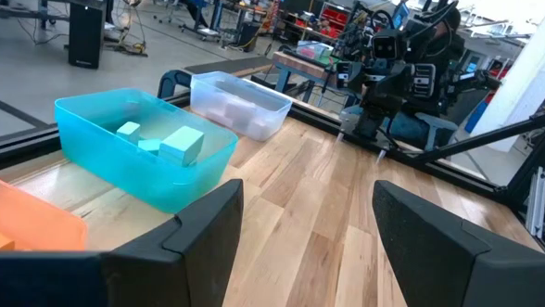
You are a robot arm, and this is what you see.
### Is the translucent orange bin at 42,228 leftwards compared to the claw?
Yes

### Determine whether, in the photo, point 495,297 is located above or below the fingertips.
Below

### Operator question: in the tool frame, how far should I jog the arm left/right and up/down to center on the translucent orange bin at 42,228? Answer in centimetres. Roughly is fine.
18cm to the left / 7cm down

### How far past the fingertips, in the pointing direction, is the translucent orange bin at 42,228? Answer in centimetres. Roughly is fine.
8cm

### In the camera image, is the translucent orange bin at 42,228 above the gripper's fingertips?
No

